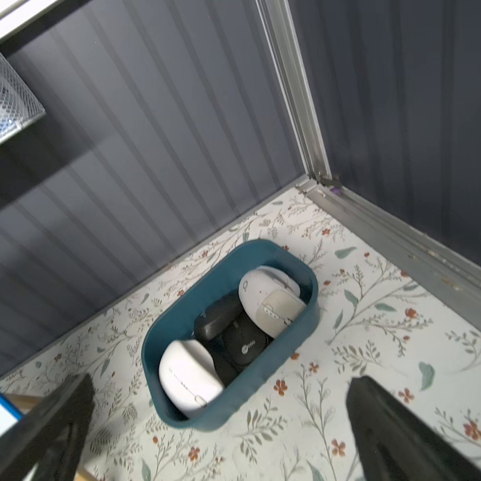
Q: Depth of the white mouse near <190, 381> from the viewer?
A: approx. 32.7 cm
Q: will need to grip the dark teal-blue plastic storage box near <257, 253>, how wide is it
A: approx. 17.4 cm
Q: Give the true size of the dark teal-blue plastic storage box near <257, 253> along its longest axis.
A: approx. 24.7 cm
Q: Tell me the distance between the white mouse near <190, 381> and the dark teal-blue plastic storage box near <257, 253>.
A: approx. 20.1 cm
